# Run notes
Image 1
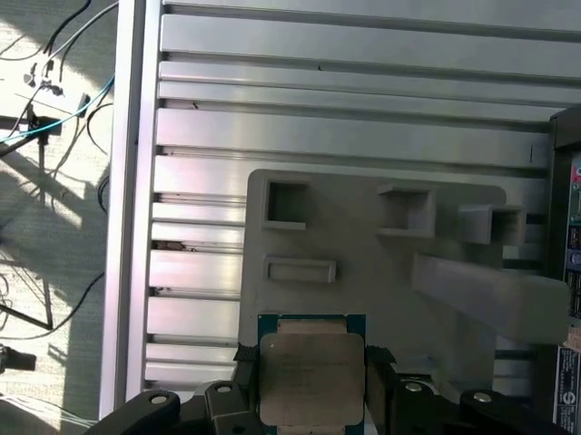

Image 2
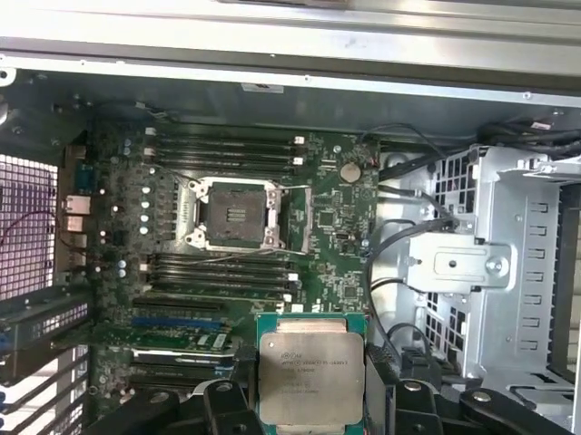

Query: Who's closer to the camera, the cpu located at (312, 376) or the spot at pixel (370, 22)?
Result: the cpu located at (312, 376)
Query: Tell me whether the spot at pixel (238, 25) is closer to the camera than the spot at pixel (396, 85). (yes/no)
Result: no
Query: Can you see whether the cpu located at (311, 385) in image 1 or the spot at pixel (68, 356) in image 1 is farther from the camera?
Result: the spot at pixel (68, 356) in image 1
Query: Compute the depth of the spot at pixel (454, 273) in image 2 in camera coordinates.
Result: approximately 29.4 cm
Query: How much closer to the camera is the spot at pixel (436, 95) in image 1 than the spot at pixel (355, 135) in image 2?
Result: 6.9 cm
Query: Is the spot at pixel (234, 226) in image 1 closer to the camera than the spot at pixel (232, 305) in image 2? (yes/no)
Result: yes
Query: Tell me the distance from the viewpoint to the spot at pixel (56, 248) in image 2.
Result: approximately 33.8 cm
